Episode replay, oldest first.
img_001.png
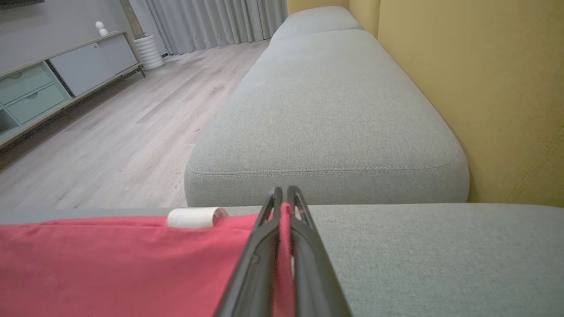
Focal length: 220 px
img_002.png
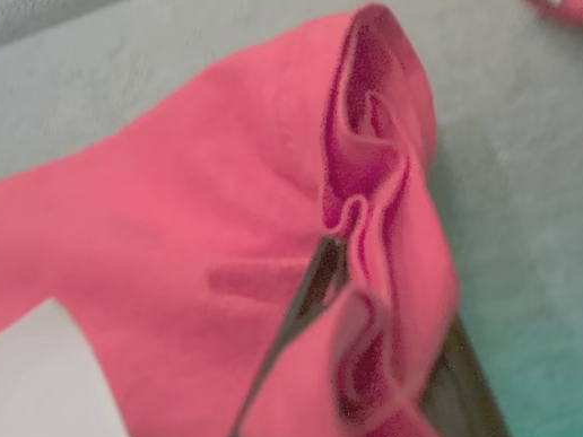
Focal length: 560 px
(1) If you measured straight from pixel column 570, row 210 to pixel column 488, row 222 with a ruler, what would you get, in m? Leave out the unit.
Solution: 0.02
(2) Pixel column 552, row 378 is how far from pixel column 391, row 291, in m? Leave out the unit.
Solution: 0.04
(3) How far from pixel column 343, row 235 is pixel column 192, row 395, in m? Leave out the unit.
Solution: 0.04
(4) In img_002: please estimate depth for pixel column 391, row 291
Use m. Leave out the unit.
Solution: 0.08
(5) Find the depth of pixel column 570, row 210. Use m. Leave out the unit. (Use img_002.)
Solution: 0.11
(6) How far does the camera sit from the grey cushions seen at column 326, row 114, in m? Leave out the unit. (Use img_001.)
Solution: 0.45
